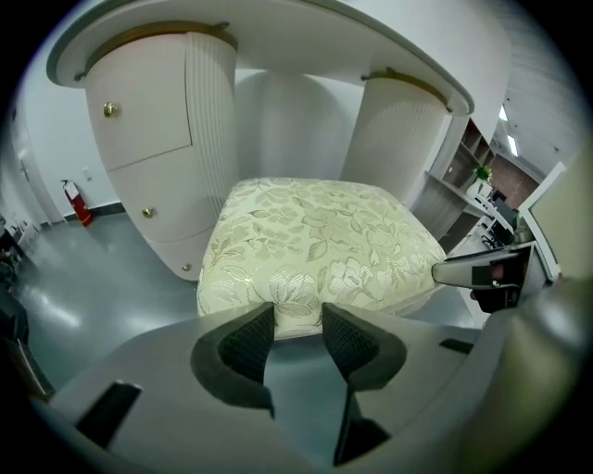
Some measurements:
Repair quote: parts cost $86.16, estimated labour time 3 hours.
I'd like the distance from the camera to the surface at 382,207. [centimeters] The camera is 17.6 centimeters from the surface at 382,207.
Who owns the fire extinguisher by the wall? Can't tell from the photo.
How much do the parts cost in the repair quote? The parts cost $86.16.
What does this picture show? A gripper is in front of a padded seat with a floral pattern, which sits under a pale desk with drawers in a room with a shiny grey floor.
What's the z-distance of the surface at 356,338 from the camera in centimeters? The surface at 356,338 sits about 6.8 centimeters away.
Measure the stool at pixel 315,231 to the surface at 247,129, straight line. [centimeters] Somewhere around 70.3 centimeters.
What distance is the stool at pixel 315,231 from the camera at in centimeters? 13.8 centimeters.
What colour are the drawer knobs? Gold.
